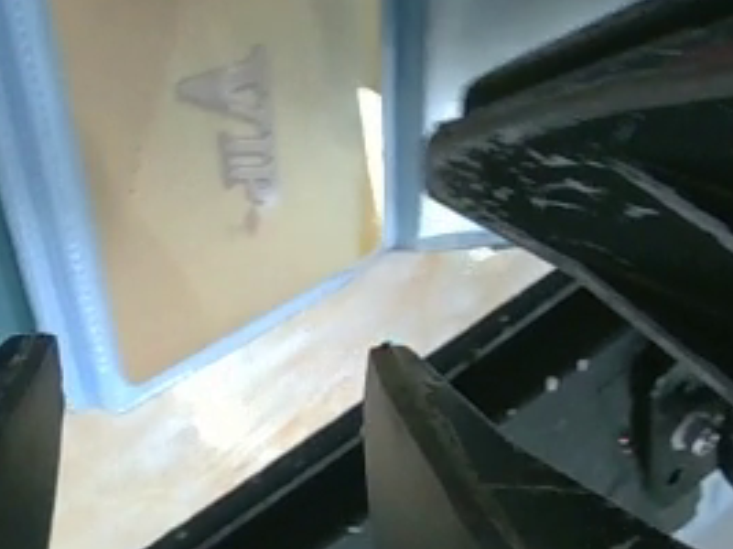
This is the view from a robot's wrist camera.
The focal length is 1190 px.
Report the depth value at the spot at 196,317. 18.9 cm.
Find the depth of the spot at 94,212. 16.4 cm.
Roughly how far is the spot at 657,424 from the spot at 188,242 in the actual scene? 19.7 cm.
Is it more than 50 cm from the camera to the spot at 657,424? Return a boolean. False
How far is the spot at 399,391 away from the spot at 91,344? 7.0 cm.
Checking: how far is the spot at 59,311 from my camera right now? 17.3 cm.
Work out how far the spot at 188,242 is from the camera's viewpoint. 17.9 cm.
